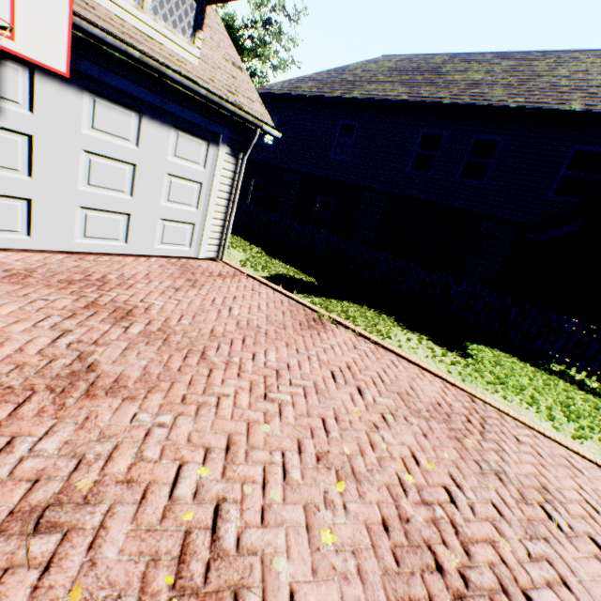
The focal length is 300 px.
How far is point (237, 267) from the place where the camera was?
311 inches

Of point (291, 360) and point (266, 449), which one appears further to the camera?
point (291, 360)

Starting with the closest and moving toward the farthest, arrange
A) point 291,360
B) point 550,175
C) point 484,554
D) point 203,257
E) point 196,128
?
point 484,554
point 291,360
point 196,128
point 203,257
point 550,175

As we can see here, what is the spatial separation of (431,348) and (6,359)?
22.2 feet

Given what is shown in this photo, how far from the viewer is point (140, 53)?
15.9 ft

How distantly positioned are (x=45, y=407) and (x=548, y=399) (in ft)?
25.8

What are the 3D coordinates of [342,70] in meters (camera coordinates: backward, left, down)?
(-16.98, -2.36, -12.98)

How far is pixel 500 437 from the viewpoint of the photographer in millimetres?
4145

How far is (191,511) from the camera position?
6.68 feet

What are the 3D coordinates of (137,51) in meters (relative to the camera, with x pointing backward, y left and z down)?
(-4.78, 2.59, -3.97)

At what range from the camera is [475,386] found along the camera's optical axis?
18.3 feet

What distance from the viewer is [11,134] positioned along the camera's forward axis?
430 centimetres

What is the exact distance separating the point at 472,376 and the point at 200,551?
544 centimetres

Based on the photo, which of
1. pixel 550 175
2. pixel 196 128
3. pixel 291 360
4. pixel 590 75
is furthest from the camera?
pixel 590 75

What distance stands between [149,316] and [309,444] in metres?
2.86

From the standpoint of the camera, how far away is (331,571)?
6.44ft

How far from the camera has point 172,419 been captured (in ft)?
8.92

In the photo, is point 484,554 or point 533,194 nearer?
point 484,554

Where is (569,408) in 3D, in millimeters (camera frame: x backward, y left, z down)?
(-5746, -5145, 2056)

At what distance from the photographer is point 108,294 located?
4.53m

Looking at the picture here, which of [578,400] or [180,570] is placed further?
[578,400]

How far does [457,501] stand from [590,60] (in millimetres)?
17710

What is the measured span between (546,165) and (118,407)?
13369 millimetres
